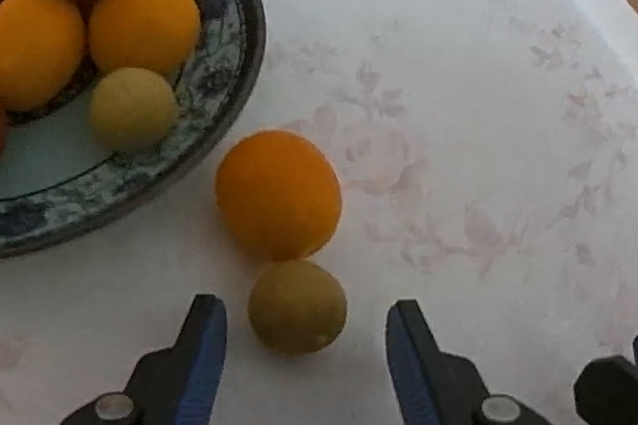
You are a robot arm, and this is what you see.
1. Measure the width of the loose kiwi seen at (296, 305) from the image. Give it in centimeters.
2.4 cm
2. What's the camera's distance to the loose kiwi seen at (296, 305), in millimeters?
116 mm
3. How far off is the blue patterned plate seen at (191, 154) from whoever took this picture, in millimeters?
130 mm
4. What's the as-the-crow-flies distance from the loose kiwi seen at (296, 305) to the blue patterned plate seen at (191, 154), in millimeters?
47 mm
